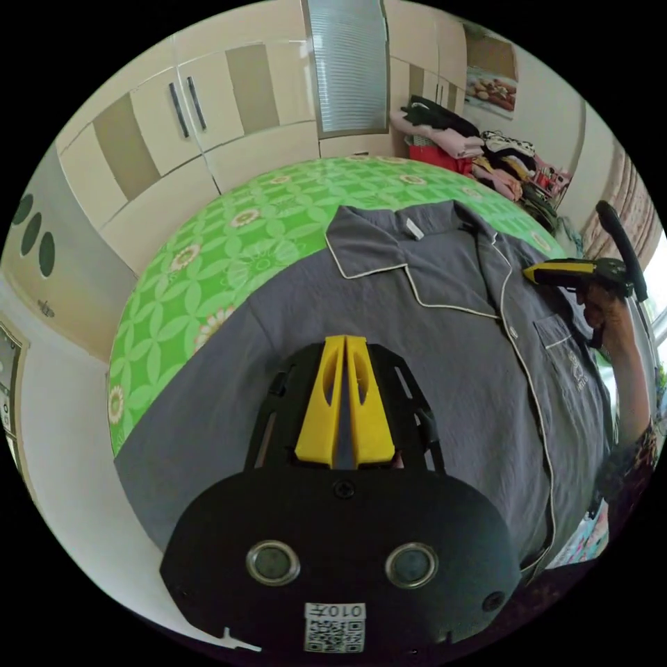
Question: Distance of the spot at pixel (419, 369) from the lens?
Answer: 18.1 cm.

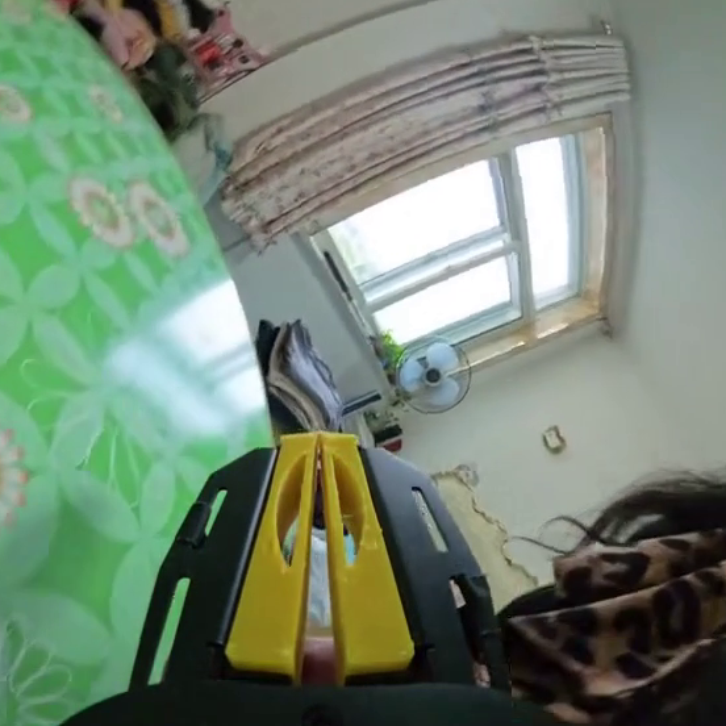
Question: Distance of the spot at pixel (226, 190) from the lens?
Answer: 170.2 cm.

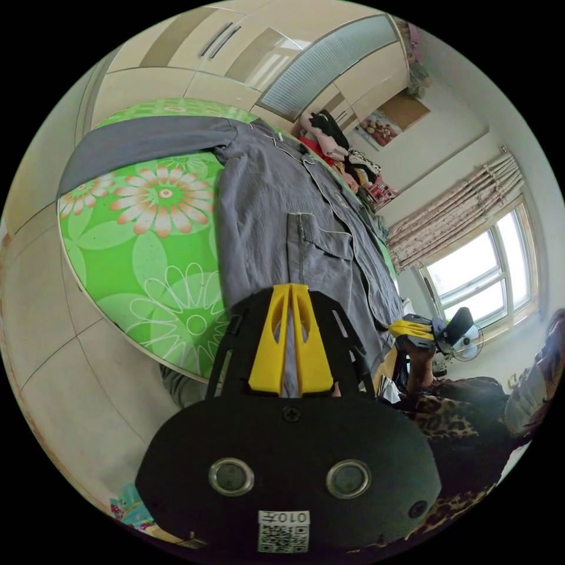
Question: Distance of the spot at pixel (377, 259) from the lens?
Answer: 51.1 cm.

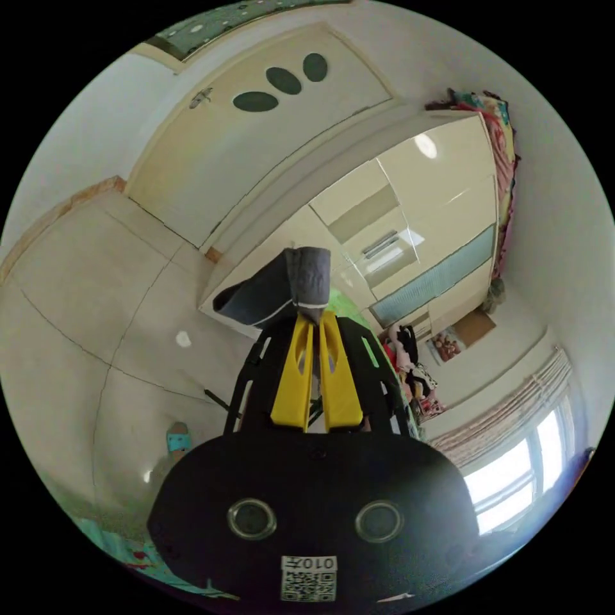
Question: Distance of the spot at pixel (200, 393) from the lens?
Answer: 89.9 cm.

